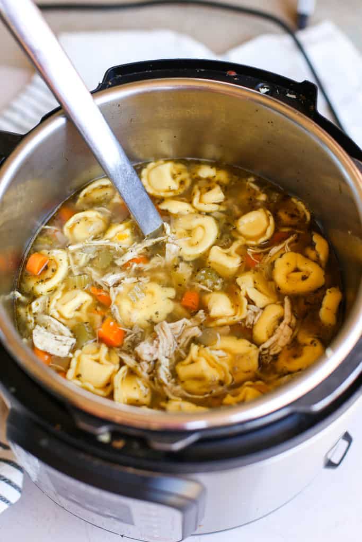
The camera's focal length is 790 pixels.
Guess how far the shredded chicken at x=279, y=335 is from the lens. (in mm) A rough figure will do. Return JSON.
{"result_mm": 485}

Guess how far the spot at pixel x=140, y=301 is from the lens. (in mm) A rough figure will do. Return JSON.
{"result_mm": 504}

Guess how far the spot at pixel x=147, y=111 is from the lens. (in mm) A rough figure will do. Return JSON.
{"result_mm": 539}

Guess how far the spot at pixel x=164, y=446 is from the lens. (in mm) A rough figure will do. Return JSON.
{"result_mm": 378}

Guess how far the spot at pixel x=161, y=150 is from the lens. (in mm) A rough figure will do. Return JSON.
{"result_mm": 580}

Please determine how far apart the shredded chicken at x=279, y=335 and the spot at pixel x=161, y=150 are. (in mm) A rough figure will do. Return JSON.
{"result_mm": 176}

need distance the spot at pixel x=147, y=111 to the spot at pixel x=164, y=446
(in mm) A rough figure will do. Return JSON.
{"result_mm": 251}

